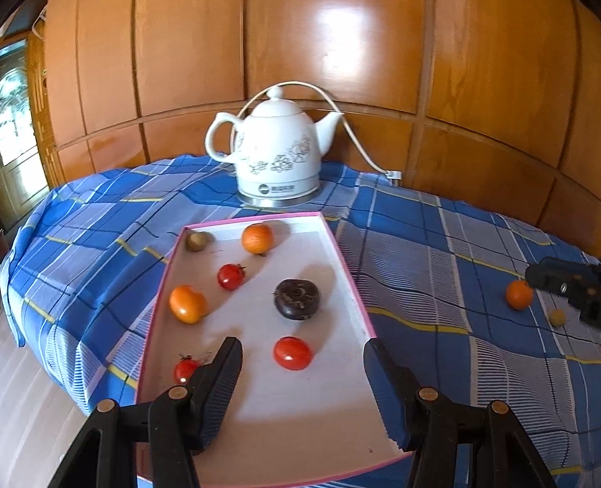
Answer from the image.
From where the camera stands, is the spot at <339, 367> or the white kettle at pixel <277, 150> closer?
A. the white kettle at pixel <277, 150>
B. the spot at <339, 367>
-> B
